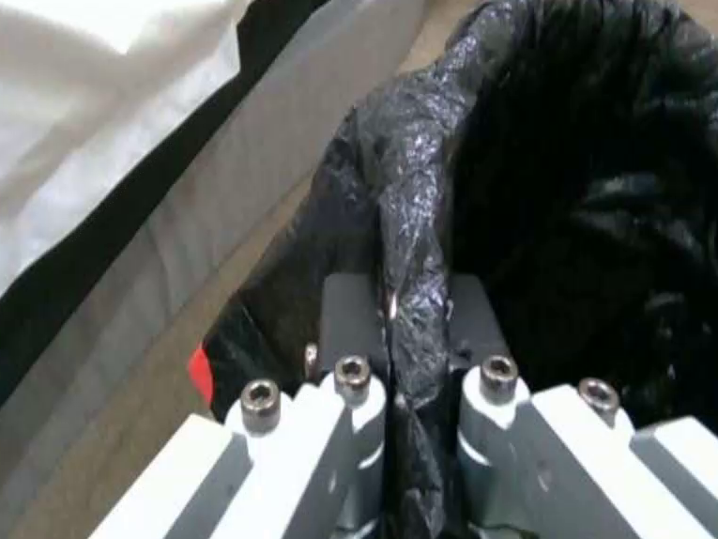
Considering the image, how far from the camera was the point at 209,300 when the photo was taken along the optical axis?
63.0 cm

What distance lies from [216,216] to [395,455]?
559 mm

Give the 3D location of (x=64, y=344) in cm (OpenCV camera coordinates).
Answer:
(-30.0, 5.7, 45.9)

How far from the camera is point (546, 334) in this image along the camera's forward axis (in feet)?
0.71

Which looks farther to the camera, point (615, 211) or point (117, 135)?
point (117, 135)

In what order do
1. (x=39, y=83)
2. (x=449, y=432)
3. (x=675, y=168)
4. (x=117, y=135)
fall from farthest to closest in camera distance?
(x=117, y=135), (x=39, y=83), (x=675, y=168), (x=449, y=432)

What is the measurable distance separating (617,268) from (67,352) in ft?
1.62

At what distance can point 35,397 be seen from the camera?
1.460ft

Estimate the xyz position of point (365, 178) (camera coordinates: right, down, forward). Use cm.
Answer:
(0.2, -1.9, 12.9)

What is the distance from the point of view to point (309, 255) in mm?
151

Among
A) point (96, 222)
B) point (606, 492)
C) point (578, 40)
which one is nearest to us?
point (606, 492)

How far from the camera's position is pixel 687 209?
190 millimetres

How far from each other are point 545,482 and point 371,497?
0.03m

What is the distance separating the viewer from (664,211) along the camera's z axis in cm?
19.2

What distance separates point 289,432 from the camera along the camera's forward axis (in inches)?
3.05

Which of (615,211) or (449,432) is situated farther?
(615,211)

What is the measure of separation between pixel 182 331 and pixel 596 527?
0.60 m

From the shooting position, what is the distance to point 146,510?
0.07m

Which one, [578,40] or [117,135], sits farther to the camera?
[117,135]

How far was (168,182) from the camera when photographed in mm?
455

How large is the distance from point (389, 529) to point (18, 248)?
0.925 ft

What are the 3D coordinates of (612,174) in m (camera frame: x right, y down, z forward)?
(0.106, -0.030, 0.191)

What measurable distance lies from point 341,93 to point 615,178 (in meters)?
0.64
